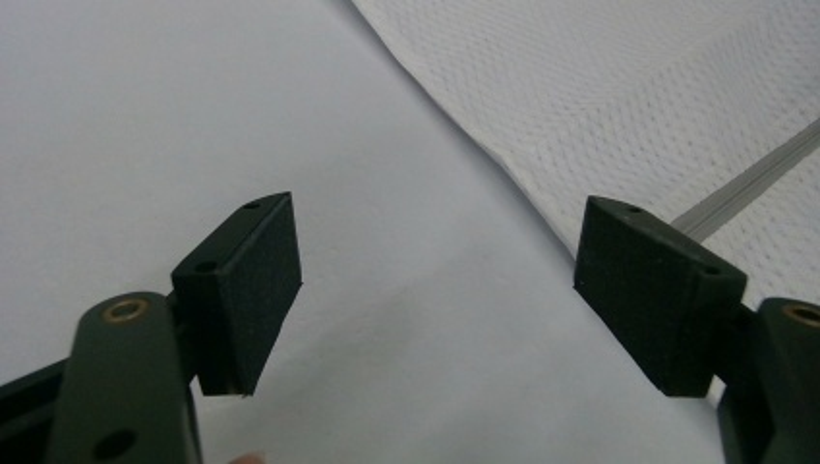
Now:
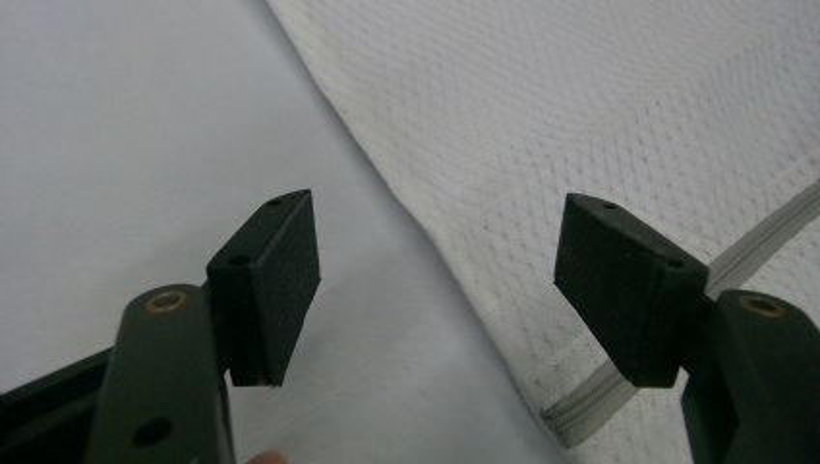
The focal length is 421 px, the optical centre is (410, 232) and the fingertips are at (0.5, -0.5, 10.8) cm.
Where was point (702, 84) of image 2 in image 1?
[701, 59]
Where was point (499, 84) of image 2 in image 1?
[538, 61]
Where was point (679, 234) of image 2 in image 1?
[696, 164]
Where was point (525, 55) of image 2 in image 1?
[556, 41]
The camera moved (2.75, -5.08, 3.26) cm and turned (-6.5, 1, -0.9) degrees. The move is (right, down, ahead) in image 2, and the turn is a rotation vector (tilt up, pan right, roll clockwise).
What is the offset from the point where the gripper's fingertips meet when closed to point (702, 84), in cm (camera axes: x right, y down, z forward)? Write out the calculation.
In image 1: (701, 59)
Lens distortion: small
Corrected for the turn = (701, 59) rotated by (6.5, -1, 0.9) degrees = (709, 8)
Disparity in y = 8 - 84 = -76 px
Pixels from centre = 8 - 232 = -224 px
Depth = (focal length * move down - pixels from centre * move ahead) / disparity = (421 * (-5.08) - (-224) * 3.26) / (-76) = (-2138.68 - (-730.24)) / (-76) = -1408.44 / (-76) = 18.5 cm
Right of the camera ≈ 13.0 cm
Down from the camera ≈ -6.6 cm
From the fingertips = (right, down, depth) - fingertips = (13.0, -6.6, 18.5) - (0.5, -0.5, 10.8) = (12.5, -6.1, 7.7) cm
If I closed now, would that point be between the fingertips? no
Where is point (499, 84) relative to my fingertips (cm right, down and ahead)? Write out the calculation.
In image 1: (538, 61)
Lens distortion: small
Corrected for the turn = (538, 61) rotated by (6.5, -1, 0.9) degrees = (540, 6)
Disparity in y = 6 - 84 = -78 px
Pixels from centre = 6 - 232 = -226 px
Depth = (focal length * move down - pixels from centre * move ahead) / disparity = (421 * (-5.08) - (-226) * 3.26) / (-78) = (-2138.68 - (-736.76)) / (-78) = -1401.92 / (-78) = 18.0 cm
Right of the camera = (x - centre x) * depth / focal length = (499 - 410) * 18.0 / 421 = 3.8 cm
Down from the camera = (y - centre y) * depth / focal length = (84 - 232) * 18.0 / 421 = -6.3 cm
From the fingertips = (right, down, depth) - fingertips = (3.8, -6.3, 18.0) - (0.5, -0.5, 10.8) = (3.3, -5.8, 7.2) cm
If I closed now, would that point be between the fingertips? no
